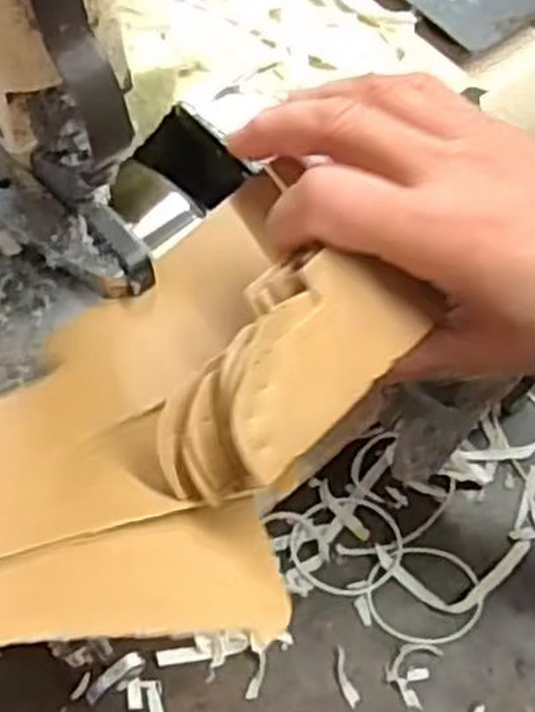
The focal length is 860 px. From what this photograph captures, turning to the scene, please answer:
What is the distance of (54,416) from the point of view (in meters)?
0.260

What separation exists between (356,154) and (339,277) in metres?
0.039

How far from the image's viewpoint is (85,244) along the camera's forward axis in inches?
10.87

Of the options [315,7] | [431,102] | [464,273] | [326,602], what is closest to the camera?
[464,273]

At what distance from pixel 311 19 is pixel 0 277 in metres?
0.162

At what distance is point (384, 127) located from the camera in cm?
25.3

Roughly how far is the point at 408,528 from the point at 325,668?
0.072 m

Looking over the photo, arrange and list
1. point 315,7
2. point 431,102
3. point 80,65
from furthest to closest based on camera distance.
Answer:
1. point 315,7
2. point 431,102
3. point 80,65

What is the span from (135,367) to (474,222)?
11.4cm

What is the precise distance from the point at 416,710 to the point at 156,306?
20.7 cm

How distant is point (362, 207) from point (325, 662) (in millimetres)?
217

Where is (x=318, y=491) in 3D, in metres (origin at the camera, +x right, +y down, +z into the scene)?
(0.024, 0.063, 0.400)

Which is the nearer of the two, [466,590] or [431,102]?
[431,102]

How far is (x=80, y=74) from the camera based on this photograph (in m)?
0.204

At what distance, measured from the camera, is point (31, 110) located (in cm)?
23.2

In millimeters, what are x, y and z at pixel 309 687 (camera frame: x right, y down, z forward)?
(18, 139, 365)

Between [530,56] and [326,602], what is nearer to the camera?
[530,56]

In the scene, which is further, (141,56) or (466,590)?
(466,590)

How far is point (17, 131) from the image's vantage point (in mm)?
233

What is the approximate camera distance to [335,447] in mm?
403

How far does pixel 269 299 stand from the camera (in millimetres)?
249

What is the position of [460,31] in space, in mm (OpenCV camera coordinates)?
(75, -127, 329)

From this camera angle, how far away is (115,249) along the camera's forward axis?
27.2 cm
